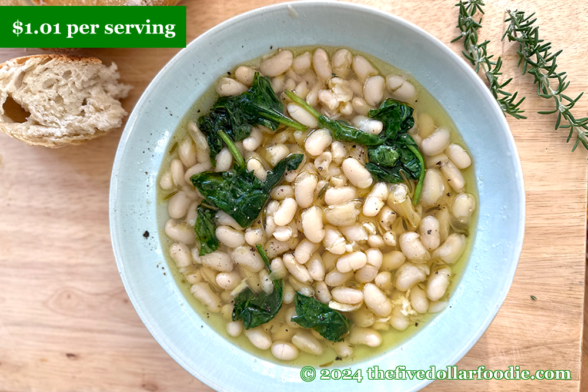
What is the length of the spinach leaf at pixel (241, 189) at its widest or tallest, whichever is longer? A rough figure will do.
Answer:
51 mm
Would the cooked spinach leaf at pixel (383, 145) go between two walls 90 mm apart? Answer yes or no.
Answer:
yes
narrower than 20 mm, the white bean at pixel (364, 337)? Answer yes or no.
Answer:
yes
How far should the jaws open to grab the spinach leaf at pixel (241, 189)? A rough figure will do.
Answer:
29 mm
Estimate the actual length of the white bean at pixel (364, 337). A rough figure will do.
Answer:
16 mm
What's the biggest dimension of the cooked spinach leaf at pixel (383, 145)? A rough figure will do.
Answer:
76 mm
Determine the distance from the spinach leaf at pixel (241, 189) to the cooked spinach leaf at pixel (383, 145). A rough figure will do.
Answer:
72 mm
